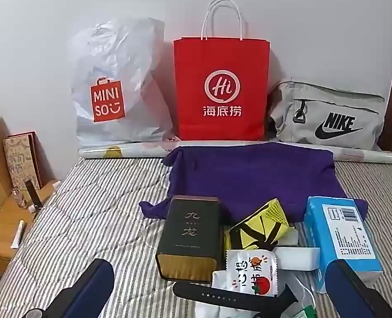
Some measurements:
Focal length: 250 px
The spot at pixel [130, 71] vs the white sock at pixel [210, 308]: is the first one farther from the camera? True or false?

true

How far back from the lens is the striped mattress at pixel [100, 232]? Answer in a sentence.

The image puts the striped mattress at pixel [100, 232] at a depth of 41.3 cm.

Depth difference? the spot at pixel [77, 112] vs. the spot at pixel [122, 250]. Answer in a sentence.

The front-to-back separation from the spot at pixel [122, 250] back to the spot at pixel [77, 112] is 21.8 cm.

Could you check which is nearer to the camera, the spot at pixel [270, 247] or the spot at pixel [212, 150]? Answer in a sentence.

Between the spot at pixel [270, 247] and the spot at pixel [212, 150], the one closer to the camera is the spot at pixel [270, 247].

